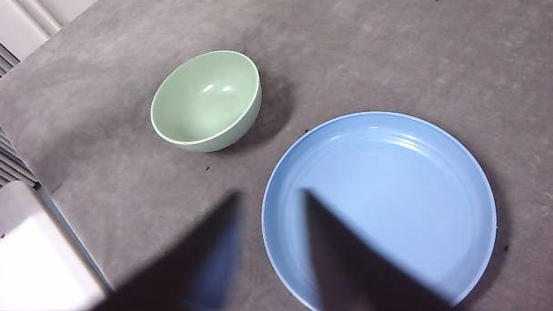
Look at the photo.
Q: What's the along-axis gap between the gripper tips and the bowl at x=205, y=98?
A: about 39.1 cm
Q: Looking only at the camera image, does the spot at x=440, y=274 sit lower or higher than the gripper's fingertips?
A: lower
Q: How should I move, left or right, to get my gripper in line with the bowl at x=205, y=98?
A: left
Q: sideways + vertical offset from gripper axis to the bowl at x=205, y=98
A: left by 8.3 cm, down by 11.2 cm
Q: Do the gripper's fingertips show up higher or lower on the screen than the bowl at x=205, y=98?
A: lower
